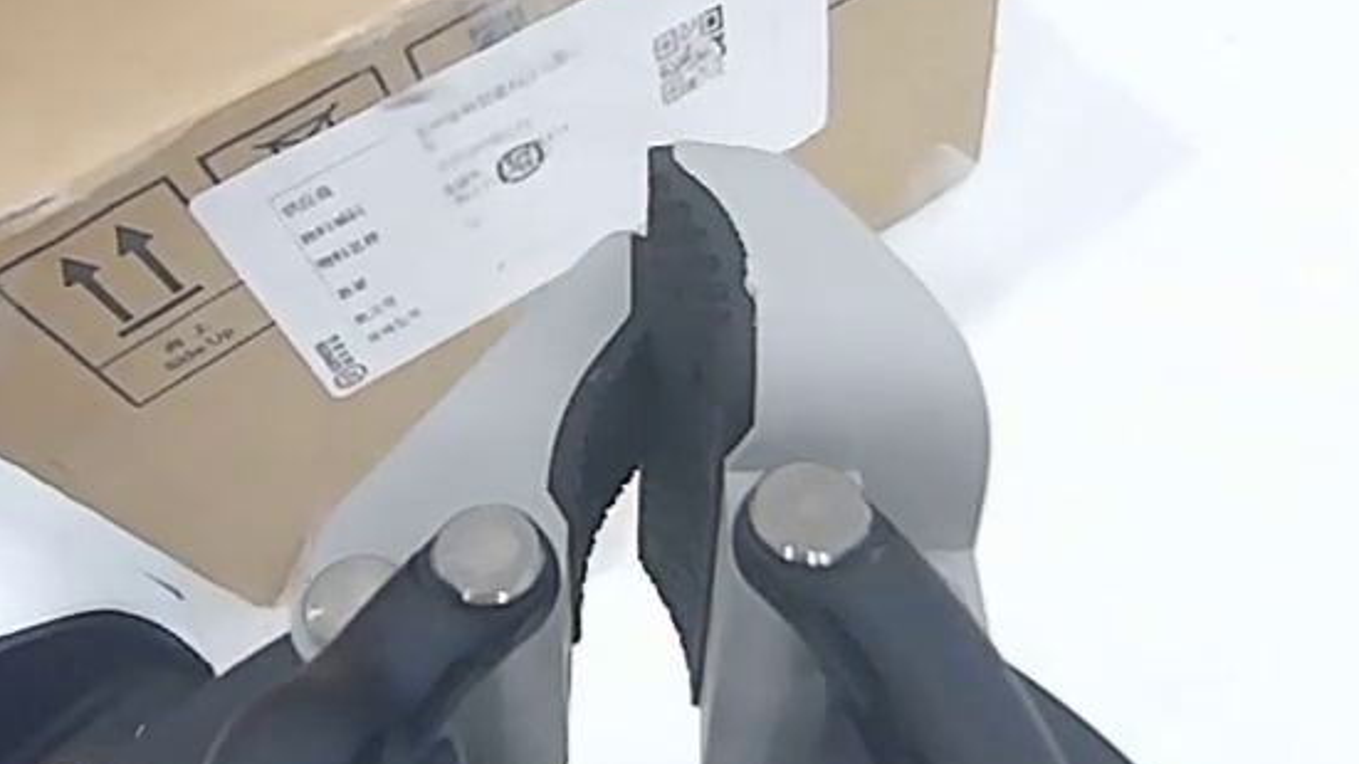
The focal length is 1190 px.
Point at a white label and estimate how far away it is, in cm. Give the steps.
Pixel: (448, 201)
Endpoints: (260, 300), (826, 12)
Span in pixels = √((826 − 260)² + (300 − 12)²) = 635 px
True span ≈ 12.8 cm
Depth = focal length × true span ÷ span in pixels = 1190 × 12.8 ÷ 635 = 24.0 cm
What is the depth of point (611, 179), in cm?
25.3
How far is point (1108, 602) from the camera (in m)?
0.281
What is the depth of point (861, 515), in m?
0.084
